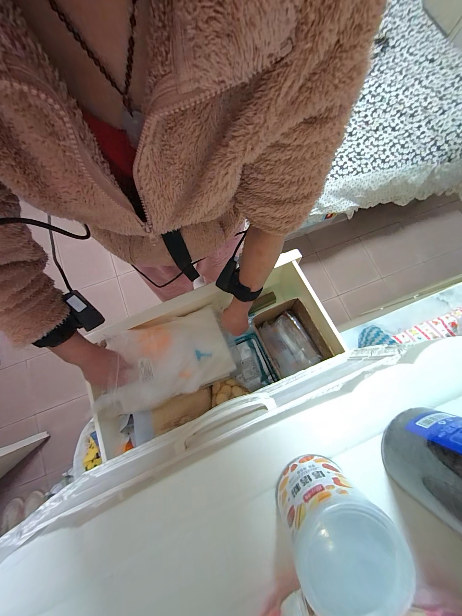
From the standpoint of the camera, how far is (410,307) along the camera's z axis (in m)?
0.567

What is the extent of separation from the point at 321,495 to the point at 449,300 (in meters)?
0.691

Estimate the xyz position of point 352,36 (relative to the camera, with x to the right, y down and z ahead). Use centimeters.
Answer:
(7.9, -17.7, 14.4)

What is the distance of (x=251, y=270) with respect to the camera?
0.380 m

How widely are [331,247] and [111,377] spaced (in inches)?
53.60

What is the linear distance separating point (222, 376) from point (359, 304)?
1066 millimetres

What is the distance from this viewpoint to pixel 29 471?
1065mm

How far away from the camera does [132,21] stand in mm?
134

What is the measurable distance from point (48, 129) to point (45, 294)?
225 millimetres

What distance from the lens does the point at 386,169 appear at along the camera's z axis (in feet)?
3.100

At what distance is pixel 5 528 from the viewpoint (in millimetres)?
958

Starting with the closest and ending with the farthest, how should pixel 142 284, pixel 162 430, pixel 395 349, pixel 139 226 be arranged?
pixel 139 226, pixel 395 349, pixel 162 430, pixel 142 284

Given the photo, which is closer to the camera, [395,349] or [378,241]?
[395,349]

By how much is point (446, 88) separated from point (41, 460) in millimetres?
2563

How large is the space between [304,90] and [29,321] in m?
0.392

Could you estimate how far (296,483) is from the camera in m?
0.179

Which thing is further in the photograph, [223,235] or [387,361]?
[223,235]

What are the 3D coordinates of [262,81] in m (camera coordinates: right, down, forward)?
(0.021, -0.154, 0.149)

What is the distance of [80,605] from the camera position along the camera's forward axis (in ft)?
0.591

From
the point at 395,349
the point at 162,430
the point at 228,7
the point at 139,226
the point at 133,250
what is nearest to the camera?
the point at 228,7

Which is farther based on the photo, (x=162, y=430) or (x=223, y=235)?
(x=162, y=430)

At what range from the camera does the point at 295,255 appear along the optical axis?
1.736ft

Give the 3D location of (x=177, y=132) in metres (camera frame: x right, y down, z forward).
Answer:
(-0.044, -0.147, 0.184)
